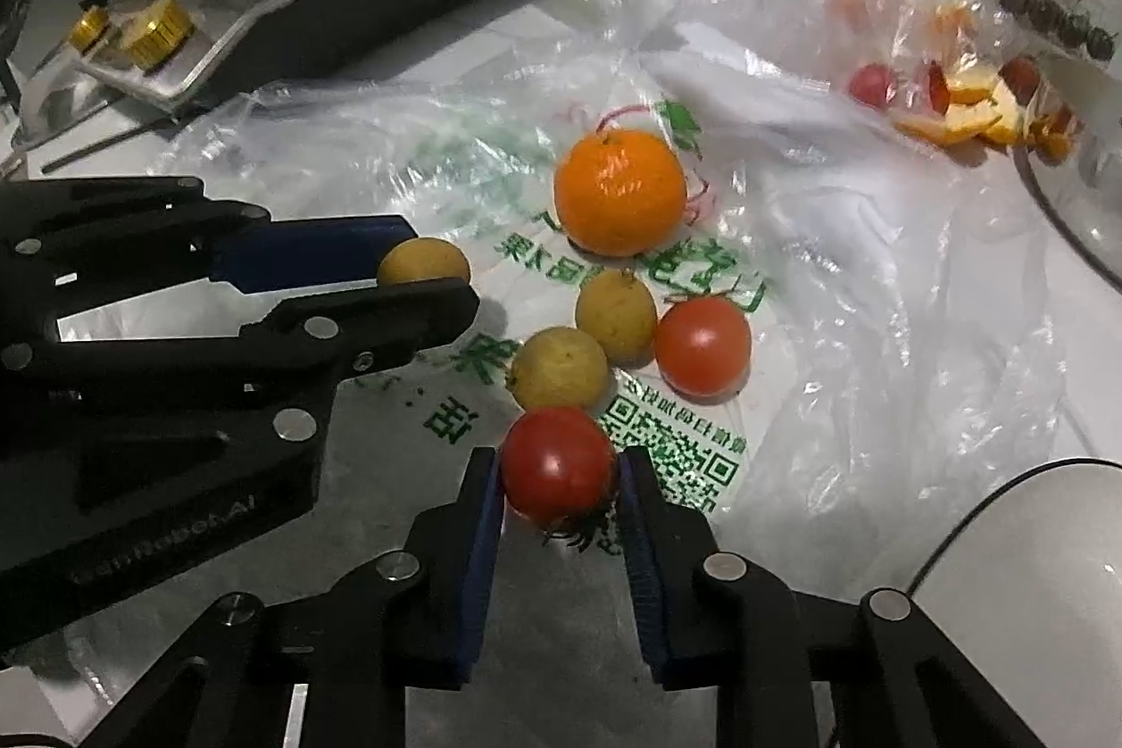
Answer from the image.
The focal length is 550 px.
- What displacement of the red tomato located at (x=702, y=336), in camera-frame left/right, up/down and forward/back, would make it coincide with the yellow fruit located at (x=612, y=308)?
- left by 2.4 cm; up by 0.8 cm; forward by 0.9 cm
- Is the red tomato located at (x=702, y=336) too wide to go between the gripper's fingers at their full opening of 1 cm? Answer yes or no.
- yes
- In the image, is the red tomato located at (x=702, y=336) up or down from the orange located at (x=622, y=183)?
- down
